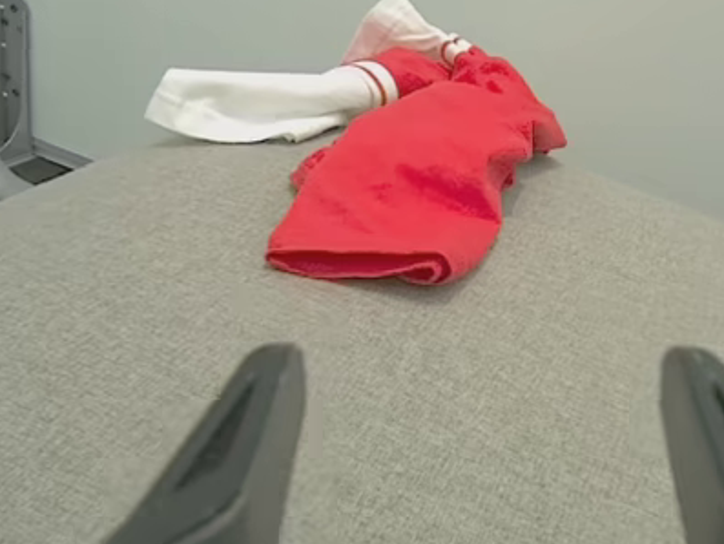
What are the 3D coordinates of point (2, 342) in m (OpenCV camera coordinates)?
(-0.118, 0.024, 0.306)

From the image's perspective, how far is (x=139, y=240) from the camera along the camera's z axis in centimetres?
37.4

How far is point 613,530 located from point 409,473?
0.065 m

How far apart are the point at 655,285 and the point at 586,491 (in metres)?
0.152

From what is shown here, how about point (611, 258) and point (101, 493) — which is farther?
point (611, 258)

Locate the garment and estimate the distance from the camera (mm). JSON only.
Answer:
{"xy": [420, 179], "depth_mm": 396}

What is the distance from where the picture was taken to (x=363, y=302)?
0.348 meters

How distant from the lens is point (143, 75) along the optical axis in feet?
3.219

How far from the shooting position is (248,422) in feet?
0.299

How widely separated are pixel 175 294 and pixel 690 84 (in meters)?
0.563

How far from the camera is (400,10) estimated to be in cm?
55.2

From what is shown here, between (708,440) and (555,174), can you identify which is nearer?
(708,440)

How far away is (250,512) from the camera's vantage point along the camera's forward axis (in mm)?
83

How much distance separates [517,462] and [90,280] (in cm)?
17.2

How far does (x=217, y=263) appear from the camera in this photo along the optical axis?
36.0 cm

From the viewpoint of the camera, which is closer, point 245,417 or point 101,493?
point 245,417

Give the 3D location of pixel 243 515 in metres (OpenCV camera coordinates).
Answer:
(-0.011, 0.023, 0.082)

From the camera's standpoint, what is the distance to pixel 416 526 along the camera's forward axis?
0.256 metres
